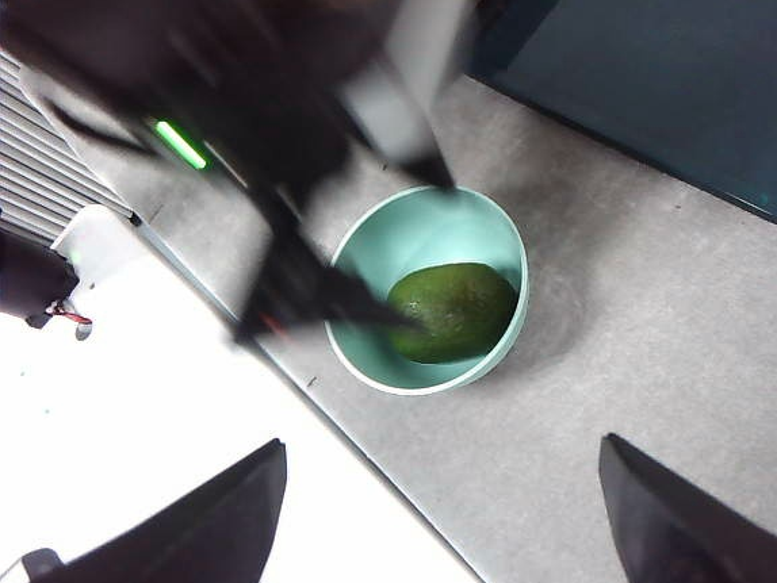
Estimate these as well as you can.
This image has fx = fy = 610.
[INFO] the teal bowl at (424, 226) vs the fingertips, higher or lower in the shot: higher
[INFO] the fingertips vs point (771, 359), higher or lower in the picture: lower
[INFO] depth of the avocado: 32.0 cm
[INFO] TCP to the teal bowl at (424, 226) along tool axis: 25.6 cm
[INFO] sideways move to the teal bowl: left: 1.1 cm
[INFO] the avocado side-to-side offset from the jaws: right: 1.1 cm
